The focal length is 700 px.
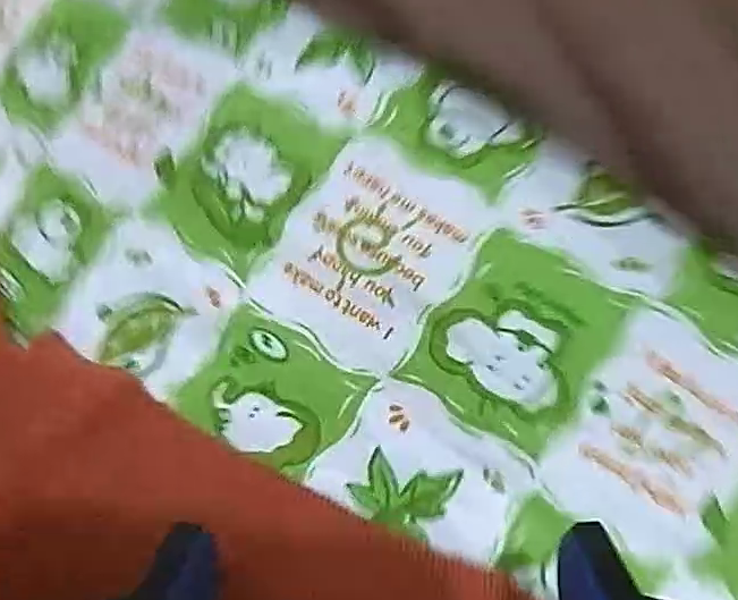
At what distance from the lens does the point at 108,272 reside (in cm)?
18.0

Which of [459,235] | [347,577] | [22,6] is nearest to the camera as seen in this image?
[347,577]

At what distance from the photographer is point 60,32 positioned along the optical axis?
0.663ft

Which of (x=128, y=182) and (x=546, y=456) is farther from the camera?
(x=128, y=182)

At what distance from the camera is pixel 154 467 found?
150mm

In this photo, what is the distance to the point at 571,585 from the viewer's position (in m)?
0.10

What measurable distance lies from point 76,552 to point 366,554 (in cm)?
6.6

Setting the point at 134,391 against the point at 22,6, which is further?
the point at 22,6

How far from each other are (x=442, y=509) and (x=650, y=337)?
6.3 centimetres

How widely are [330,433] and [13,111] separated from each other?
146 mm

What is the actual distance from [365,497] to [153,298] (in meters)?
0.07

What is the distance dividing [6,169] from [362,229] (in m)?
0.12

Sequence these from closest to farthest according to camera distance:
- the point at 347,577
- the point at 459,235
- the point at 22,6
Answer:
the point at 347,577 < the point at 459,235 < the point at 22,6

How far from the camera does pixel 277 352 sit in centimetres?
16.8

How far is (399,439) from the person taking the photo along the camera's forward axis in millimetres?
159

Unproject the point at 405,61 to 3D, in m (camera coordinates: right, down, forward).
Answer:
(0.010, -0.064, 0.181)

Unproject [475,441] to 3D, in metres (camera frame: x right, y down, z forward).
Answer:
(0.024, 0.032, 0.157)

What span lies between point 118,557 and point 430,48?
0.486 ft

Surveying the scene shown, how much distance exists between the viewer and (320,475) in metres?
0.16

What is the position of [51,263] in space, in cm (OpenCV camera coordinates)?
(-9.0, -1.1, 18.3)

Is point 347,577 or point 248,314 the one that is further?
point 248,314

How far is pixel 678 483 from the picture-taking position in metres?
0.15

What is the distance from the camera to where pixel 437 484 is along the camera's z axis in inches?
6.11
